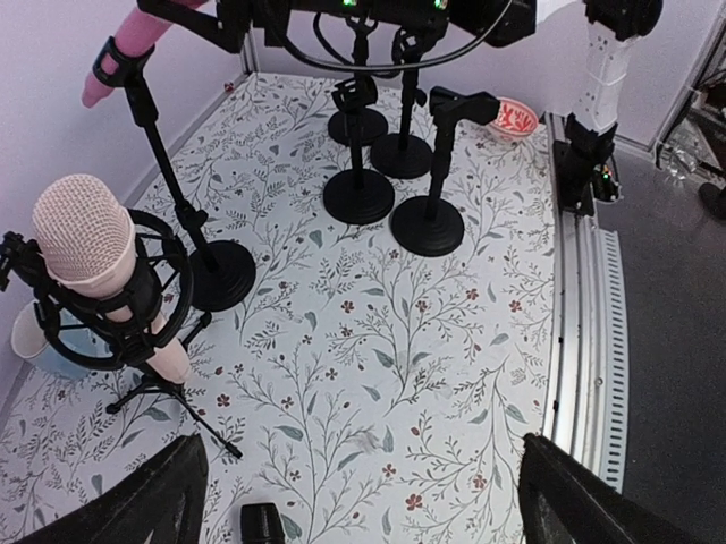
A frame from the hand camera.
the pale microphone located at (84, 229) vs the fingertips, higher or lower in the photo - higher
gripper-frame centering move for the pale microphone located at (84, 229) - left by 11.6cm and up by 4.3cm
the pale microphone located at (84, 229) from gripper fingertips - 14.0cm
